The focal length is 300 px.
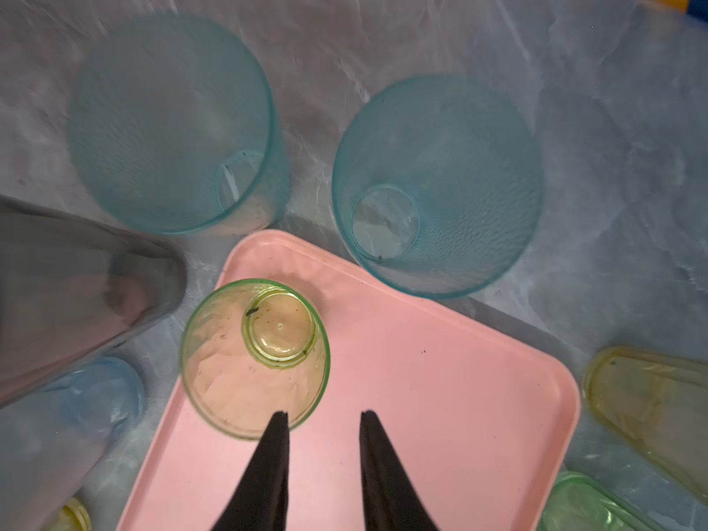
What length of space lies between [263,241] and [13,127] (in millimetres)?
212

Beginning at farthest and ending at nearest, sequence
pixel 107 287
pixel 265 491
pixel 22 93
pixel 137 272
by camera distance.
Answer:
pixel 22 93
pixel 137 272
pixel 107 287
pixel 265 491

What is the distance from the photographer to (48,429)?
0.456ft

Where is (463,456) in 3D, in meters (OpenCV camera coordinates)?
(0.079, 0.131, 0.230)

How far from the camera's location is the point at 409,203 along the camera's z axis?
228 millimetres

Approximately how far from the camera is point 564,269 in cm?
23.8

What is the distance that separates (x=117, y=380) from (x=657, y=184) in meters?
0.42

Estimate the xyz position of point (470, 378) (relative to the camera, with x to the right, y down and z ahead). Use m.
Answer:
(0.084, 0.077, 0.230)

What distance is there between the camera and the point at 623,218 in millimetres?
241

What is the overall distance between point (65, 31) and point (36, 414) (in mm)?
257

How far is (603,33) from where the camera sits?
0.24 m

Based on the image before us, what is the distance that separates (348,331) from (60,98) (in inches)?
10.86

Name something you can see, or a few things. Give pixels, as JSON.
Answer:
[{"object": "yellow glass", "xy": [254, 359]}]

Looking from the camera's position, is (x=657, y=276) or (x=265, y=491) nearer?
(x=265, y=491)

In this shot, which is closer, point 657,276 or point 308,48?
point 308,48

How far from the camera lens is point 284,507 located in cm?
8.6

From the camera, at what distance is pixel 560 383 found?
0.23 m

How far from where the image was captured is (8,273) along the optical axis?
83 millimetres
